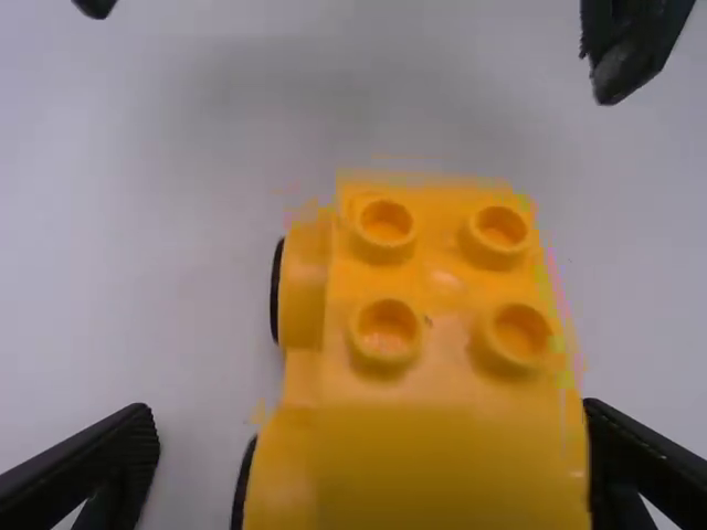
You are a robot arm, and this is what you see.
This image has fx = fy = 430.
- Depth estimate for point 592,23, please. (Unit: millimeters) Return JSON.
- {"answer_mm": 86}
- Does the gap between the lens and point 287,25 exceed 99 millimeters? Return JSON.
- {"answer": true}
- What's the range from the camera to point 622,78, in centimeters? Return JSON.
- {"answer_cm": 7.5}
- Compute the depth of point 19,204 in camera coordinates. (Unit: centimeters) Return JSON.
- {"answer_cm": 13.6}
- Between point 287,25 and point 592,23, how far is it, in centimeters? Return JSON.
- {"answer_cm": 15.9}
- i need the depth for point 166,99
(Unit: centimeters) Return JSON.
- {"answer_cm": 16.9}
